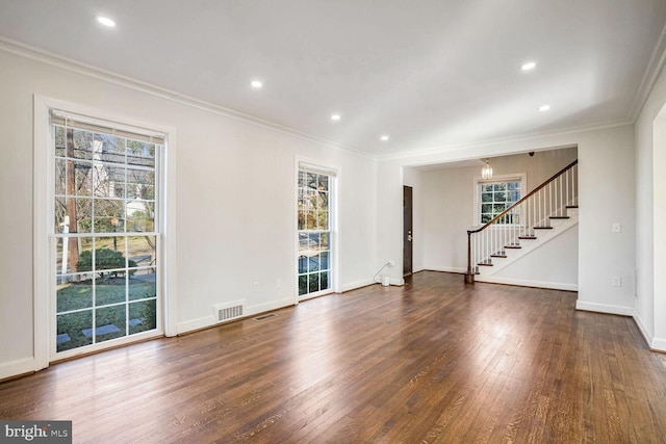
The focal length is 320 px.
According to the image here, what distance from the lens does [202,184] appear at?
378 centimetres

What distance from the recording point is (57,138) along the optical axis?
290 centimetres

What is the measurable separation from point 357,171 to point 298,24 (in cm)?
402

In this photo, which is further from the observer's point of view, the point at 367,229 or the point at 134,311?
the point at 367,229

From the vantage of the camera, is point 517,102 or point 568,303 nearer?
point 517,102

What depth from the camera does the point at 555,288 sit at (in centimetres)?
614

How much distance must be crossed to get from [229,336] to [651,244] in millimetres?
4575

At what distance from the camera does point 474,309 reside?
4715mm

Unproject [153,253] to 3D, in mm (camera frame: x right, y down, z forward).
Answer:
(-1983, 345, 3510)

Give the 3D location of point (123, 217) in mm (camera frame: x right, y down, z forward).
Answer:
(-2177, -43, 3299)

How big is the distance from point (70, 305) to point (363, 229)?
15.2 feet

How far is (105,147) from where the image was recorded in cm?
316

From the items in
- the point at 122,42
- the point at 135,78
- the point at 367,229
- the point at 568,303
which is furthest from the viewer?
the point at 367,229

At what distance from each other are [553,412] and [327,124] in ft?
13.0

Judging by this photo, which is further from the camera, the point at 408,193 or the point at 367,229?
the point at 408,193

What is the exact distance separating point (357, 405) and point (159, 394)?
1.46m

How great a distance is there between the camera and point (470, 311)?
4.59 meters

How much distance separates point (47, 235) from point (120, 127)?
119 cm

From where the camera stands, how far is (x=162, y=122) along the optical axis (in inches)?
136

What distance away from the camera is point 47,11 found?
2.15 meters

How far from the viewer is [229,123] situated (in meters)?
4.06

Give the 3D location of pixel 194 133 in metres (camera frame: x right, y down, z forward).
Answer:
(-1.63, -1.04, 3.73)

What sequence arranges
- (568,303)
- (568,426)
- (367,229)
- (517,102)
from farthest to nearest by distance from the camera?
(367,229)
(568,303)
(517,102)
(568,426)
